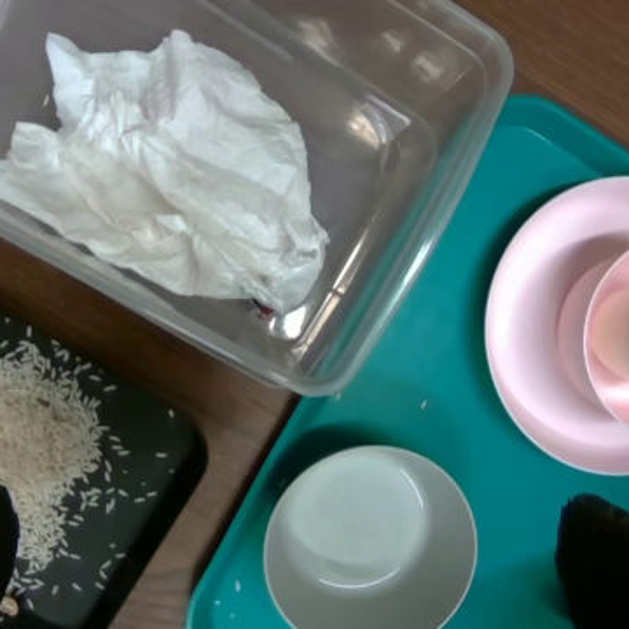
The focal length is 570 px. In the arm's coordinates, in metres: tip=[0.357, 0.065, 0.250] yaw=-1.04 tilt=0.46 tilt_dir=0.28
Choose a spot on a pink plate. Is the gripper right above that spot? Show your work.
Pink plate: at (621, 210)
Spot straight below the gripper: (237, 365)
Error right in the picture: about 0.244 m
Error up in the picture: about 0.100 m
Picture right, in the arm's axes = (cos(yaw), sin(yaw)) = (cos(-1.04), sin(-1.04)) = (0.506, -0.862)
Picture up, in the arm's axes = (-sin(yaw), cos(yaw)) = (0.862, 0.506)
Move = error right * picture right + error up * picture up = 0.244 * (0.506, -0.862) + 0.100 * (0.862, 0.506) = (0.210, -0.160) m
Goal = tip + move = (0.357, 0.065) + (0.210, -0.160) = (0.567, -0.095) m
Distance to move = sqrt(0.210^2 + (-0.160)^2) = 0.264 m
Lined up (within 0.02 m)? 0.264 >= 0.02, so no
